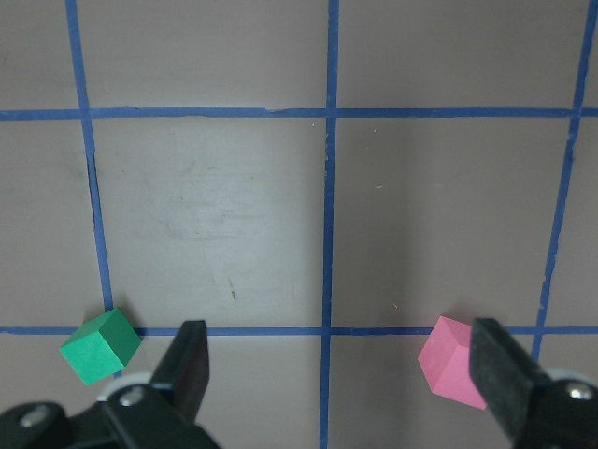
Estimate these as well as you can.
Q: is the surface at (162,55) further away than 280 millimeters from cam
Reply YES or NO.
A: YES
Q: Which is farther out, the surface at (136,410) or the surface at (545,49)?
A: The surface at (545,49)
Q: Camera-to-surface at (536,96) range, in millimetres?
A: 420 millimeters
